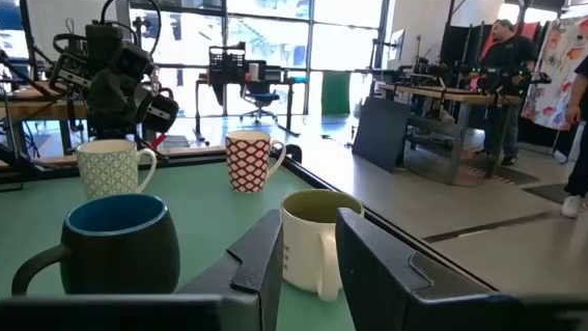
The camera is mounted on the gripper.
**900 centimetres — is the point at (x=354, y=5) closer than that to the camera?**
yes

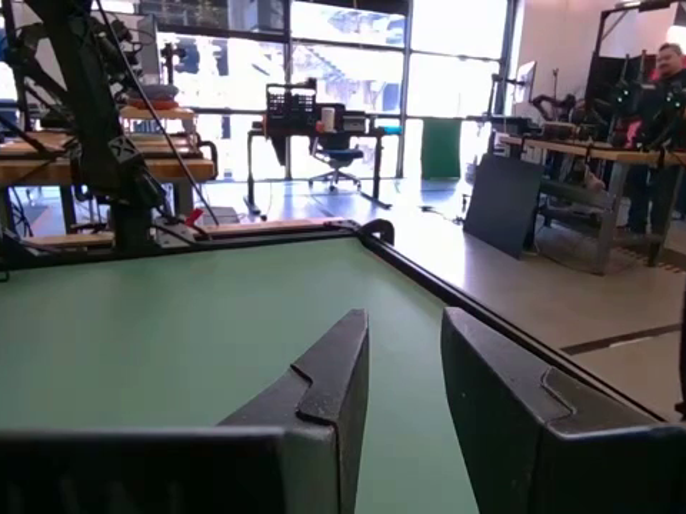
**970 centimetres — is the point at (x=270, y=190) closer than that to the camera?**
yes

